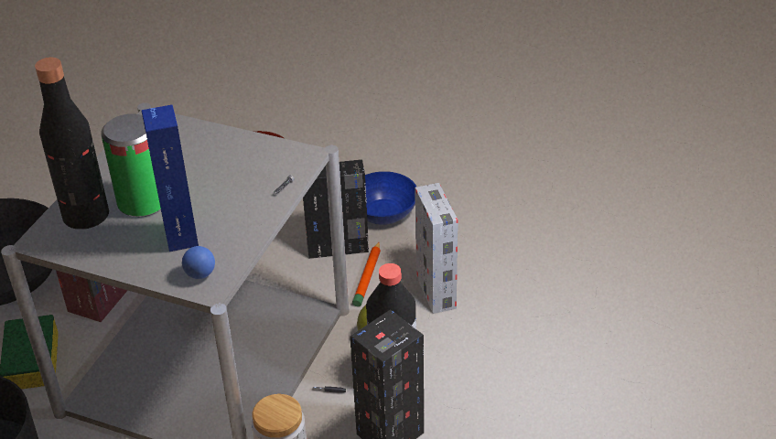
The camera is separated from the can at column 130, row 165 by 4.8 ft.
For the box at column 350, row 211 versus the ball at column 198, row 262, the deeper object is the box.
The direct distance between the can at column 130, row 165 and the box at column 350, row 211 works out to 1.6 ft.
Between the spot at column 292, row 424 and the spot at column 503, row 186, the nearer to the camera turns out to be the spot at column 292, row 424.
